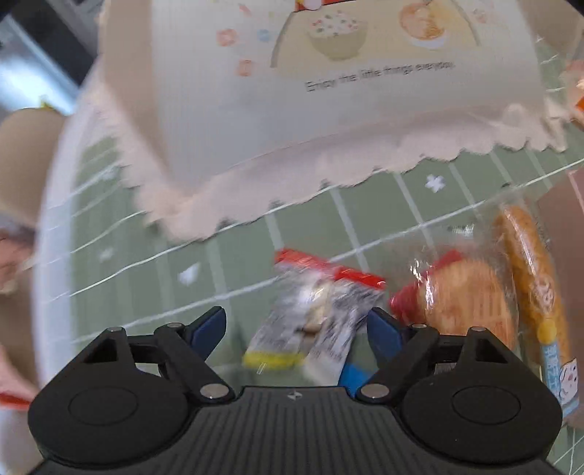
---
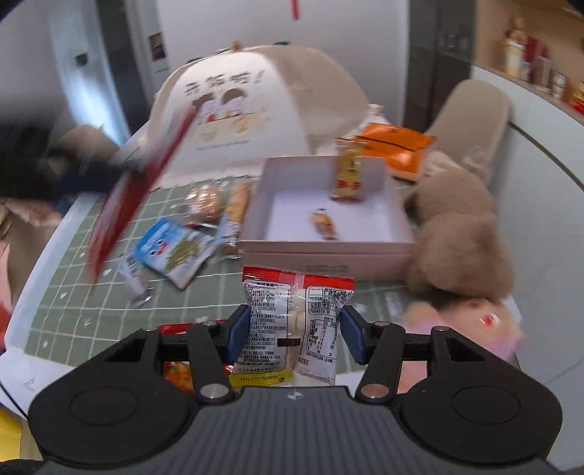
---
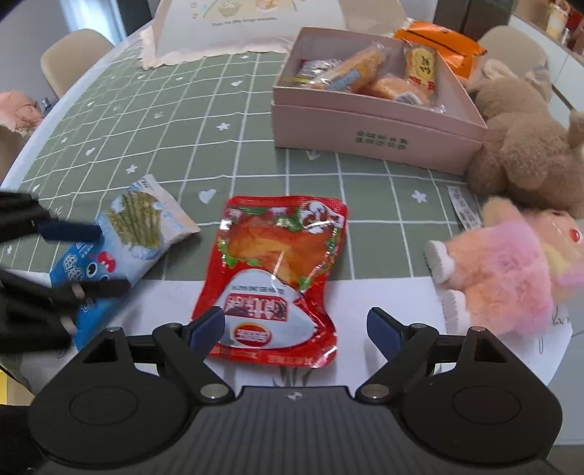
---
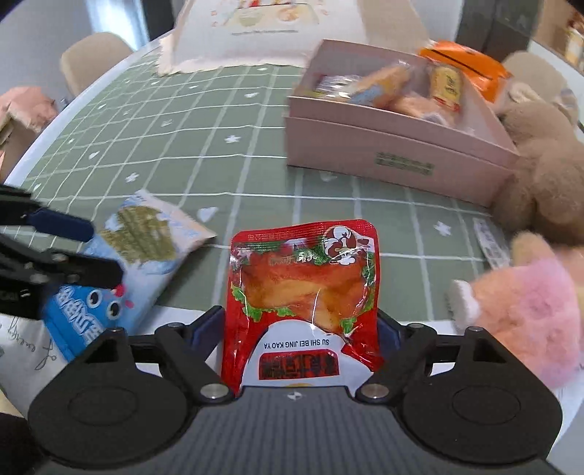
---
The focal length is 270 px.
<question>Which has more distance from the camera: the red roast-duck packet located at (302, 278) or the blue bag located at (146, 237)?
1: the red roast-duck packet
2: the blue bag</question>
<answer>2: the blue bag</answer>
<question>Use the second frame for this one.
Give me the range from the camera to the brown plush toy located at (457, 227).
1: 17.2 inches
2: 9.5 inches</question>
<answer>2: 9.5 inches</answer>
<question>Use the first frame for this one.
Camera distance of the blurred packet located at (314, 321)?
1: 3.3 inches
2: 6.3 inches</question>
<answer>2: 6.3 inches</answer>
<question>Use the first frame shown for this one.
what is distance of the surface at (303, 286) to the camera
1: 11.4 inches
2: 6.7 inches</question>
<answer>2: 6.7 inches</answer>
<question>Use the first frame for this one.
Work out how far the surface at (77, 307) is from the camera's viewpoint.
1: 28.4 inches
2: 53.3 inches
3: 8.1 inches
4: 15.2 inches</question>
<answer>3: 8.1 inches</answer>
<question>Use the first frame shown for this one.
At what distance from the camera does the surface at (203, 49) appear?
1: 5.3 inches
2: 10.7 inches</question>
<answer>1: 5.3 inches</answer>
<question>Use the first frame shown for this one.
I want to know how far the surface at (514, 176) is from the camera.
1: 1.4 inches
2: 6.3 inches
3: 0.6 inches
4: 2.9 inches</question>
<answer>2: 6.3 inches</answer>
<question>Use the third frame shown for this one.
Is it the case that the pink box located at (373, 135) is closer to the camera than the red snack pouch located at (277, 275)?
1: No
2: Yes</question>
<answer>1: No</answer>
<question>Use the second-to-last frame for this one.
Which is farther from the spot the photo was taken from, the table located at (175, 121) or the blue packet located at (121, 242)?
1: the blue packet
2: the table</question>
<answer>2: the table</answer>
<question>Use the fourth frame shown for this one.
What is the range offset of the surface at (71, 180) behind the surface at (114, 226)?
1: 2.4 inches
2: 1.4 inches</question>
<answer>1: 2.4 inches</answer>
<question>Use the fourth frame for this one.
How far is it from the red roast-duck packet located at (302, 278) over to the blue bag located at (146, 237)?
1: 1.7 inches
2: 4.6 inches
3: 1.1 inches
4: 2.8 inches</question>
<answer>2: 4.6 inches</answer>
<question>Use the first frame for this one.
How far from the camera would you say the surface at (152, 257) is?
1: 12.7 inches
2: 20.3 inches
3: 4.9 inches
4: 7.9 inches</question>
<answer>4: 7.9 inches</answer>
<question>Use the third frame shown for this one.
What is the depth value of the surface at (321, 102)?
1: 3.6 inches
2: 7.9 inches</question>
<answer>2: 7.9 inches</answer>
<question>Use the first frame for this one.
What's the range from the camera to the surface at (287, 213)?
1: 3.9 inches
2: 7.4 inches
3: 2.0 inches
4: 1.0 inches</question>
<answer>2: 7.4 inches</answer>
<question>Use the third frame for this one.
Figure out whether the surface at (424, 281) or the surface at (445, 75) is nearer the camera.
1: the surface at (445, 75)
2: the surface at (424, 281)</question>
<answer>2: the surface at (424, 281)</answer>
